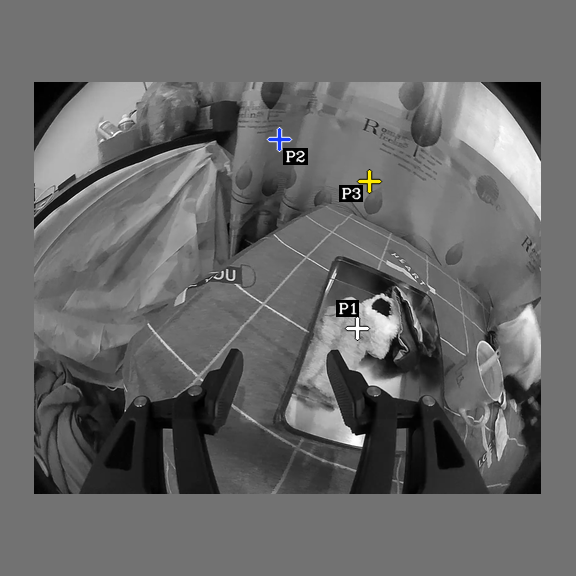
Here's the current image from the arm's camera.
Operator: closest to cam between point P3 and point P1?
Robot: Point P1.
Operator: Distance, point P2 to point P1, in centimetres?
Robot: 57.4 centimeters.
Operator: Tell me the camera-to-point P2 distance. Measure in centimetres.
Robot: 43.6 centimeters.
